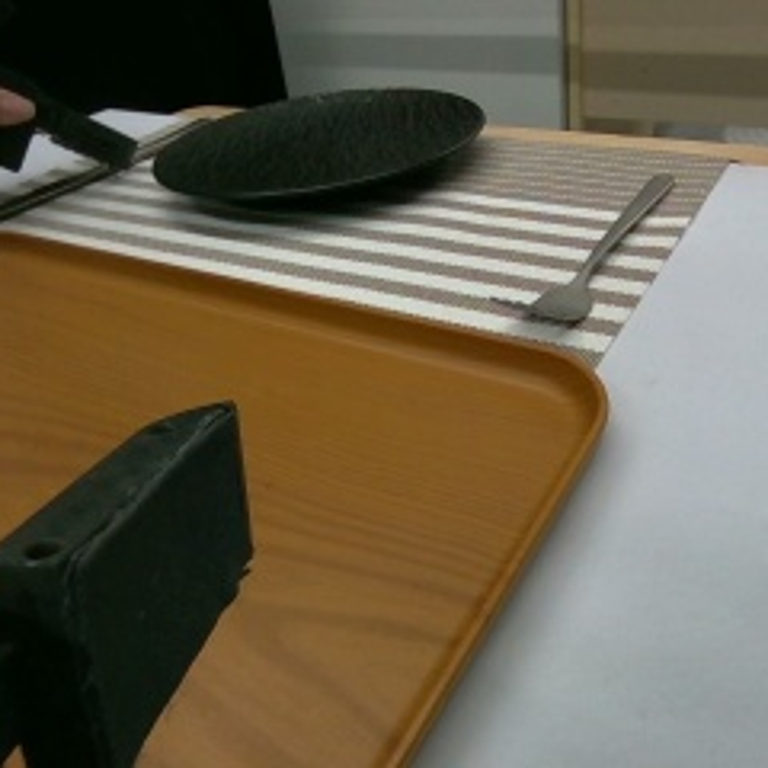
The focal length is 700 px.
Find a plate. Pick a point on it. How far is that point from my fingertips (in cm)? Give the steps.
Where the fingertips would meet: at (540, 423), depth: about 11.2 cm
Plate: at (328, 142), depth: about 47.0 cm
Ahead = object depth - fingertip depth = 47.0 - 11.2 = 35.8 cm
Right of the fingertips: about -11.5 cm
Down from the fingertips: about -16.9 cm
Distance = sqrt(ahead^2 + right^2 + down^2) = sqrt(35.8^2 + (-11.5)^2 + (-16.9)^2) = 41.2 cm
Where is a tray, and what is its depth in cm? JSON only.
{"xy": [17, 344], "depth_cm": 29.5}
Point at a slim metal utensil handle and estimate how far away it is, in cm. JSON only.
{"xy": [664, 184], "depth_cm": 37.9}
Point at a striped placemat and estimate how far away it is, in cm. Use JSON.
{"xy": [484, 232], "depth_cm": 35.1}
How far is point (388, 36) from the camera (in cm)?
155.0
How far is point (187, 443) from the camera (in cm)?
7.7
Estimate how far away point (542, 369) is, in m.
0.241
